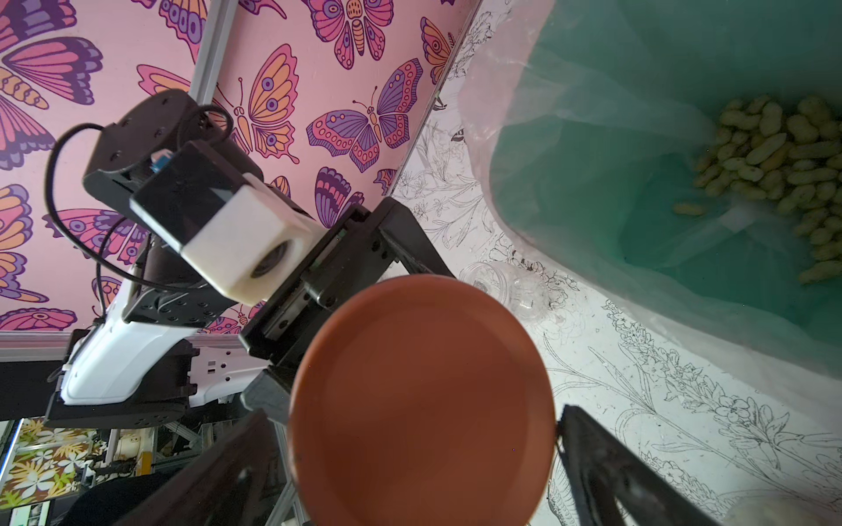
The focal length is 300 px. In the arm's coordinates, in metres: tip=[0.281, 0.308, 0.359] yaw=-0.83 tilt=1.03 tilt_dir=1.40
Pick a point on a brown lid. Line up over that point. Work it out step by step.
Brown lid: pixel (419, 400)
Where the gripper would land: (415, 426)
Error right in the image ≈ 0.008 m
Error up in the image ≈ 0.009 m
Image right, in the arm's axes = (cos(yaw), sin(yaw)) = (cos(-0.83), sin(-0.83)) = (0.675, -0.738)
Image up, in the arm's axes = (-sin(yaw), cos(yaw)) = (0.738, 0.675)
Move = error right × image right + error up × image up = 0.008 × (0.675, -0.738) + 0.009 × (0.738, 0.675) = (0.012, 0.000) m
New position = tip + move = (0.281, 0.308) + (0.012, 0.000) = (0.293, 0.308) m
Distance to move = √(0.012² + 0.000²) = 0.012 m
Lined up before moving (within 0.02 m)? 0.012 < 0.02, so yes
